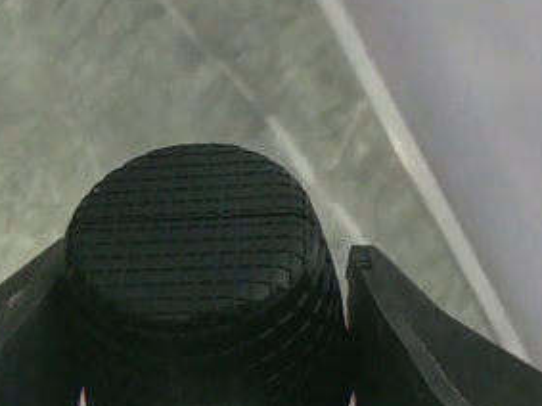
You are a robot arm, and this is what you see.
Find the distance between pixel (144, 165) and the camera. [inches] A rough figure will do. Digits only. 5
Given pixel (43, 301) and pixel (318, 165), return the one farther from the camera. pixel (318, 165)
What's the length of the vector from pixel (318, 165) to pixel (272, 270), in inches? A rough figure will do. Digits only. 8
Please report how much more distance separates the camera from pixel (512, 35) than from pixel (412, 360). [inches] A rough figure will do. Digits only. 8
